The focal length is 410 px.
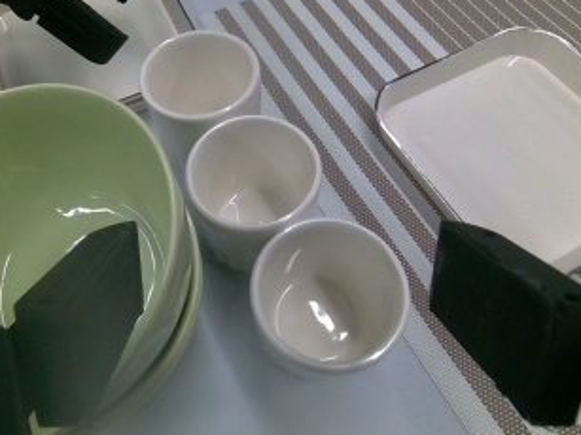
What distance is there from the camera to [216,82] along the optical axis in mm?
250

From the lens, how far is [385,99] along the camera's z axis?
27.9 centimetres

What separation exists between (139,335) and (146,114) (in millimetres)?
222

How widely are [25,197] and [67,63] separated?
171mm

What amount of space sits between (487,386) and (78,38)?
0.280 meters

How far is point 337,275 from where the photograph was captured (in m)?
0.215

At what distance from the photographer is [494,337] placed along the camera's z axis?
0.083 m

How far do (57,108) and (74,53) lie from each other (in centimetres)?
18.8

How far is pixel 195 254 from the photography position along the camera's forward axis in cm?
15.8

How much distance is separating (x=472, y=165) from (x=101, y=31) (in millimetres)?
234

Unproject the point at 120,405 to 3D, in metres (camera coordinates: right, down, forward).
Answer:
(-0.057, 0.063, 0.133)

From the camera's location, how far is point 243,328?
8.75 inches

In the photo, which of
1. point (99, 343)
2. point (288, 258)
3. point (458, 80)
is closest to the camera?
point (99, 343)

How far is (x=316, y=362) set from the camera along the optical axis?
154 mm

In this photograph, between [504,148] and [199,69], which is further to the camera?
[504,148]

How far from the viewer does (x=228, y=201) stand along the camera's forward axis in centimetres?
24.4

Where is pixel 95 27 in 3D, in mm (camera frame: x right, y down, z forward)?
(-103, -100, 206)

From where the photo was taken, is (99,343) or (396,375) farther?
(396,375)

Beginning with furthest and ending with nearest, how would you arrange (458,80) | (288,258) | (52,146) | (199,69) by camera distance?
(458,80) > (199,69) > (288,258) > (52,146)

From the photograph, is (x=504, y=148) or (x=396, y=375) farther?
(x=504, y=148)

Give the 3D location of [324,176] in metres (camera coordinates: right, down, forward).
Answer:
(0.021, -0.026, 0.266)

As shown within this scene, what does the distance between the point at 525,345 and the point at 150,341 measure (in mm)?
81

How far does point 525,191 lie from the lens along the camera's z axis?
26.6 cm
